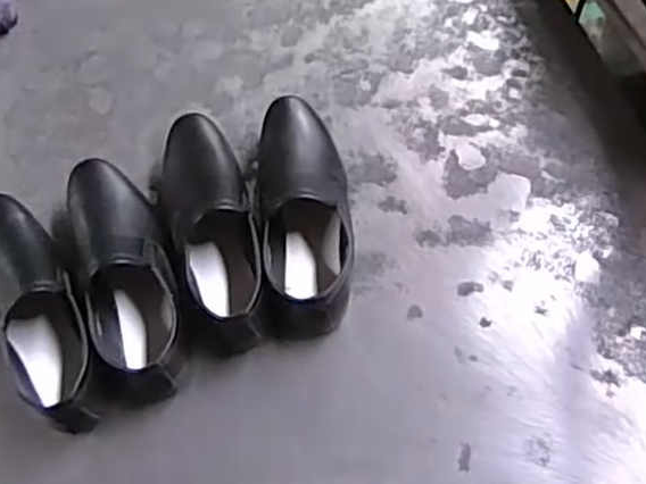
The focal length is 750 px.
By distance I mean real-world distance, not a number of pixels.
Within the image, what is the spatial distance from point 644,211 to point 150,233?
0.556 meters

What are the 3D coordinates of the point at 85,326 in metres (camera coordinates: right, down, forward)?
(-0.236, 0.084, 0.743)

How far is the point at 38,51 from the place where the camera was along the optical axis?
100.3cm

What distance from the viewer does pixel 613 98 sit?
3.100 ft

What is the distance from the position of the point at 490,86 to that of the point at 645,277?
1.001 ft

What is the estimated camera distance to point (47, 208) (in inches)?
34.61

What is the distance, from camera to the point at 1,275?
77.4 cm

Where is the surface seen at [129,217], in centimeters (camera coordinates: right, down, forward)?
(-21.4, -2.7, 82.5)

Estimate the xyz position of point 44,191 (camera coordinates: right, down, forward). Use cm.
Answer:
(-33.2, -6.0, 89.3)

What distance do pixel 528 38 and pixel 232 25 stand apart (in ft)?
1.306

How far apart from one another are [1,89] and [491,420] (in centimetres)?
73.9

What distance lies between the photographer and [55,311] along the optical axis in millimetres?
805

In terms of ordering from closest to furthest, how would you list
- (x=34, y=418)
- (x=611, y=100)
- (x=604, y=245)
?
(x=34, y=418)
(x=604, y=245)
(x=611, y=100)

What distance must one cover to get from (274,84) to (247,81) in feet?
0.120

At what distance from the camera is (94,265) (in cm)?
75.5

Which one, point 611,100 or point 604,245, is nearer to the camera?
point 604,245

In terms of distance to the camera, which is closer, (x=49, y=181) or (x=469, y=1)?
(x=49, y=181)

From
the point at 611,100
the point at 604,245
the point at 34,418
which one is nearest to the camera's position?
the point at 34,418

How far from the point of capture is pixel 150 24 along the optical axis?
1.025m

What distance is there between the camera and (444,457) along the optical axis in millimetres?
724

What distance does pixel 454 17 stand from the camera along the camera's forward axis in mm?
1006

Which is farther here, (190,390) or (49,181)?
(49,181)

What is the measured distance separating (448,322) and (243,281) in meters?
0.227
